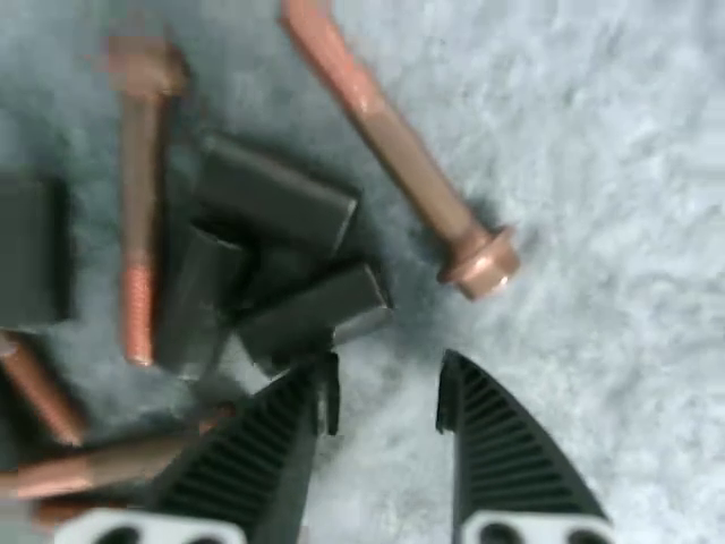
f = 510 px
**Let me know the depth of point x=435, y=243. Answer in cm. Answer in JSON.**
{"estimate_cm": 12.4}

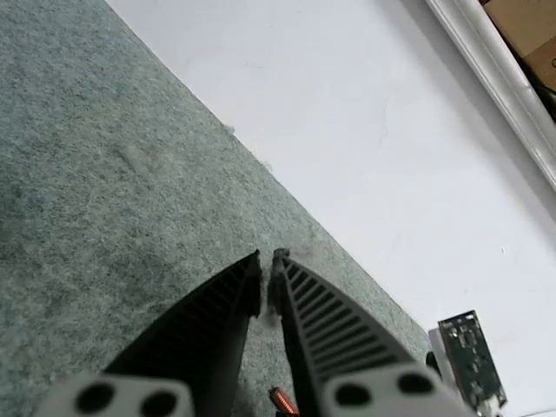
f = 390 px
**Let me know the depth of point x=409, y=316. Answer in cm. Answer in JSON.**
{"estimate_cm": 55.7}

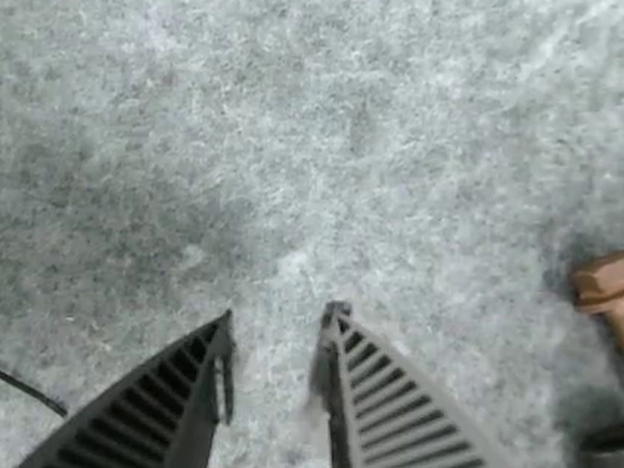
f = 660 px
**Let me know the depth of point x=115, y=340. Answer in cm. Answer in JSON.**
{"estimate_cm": 15.9}

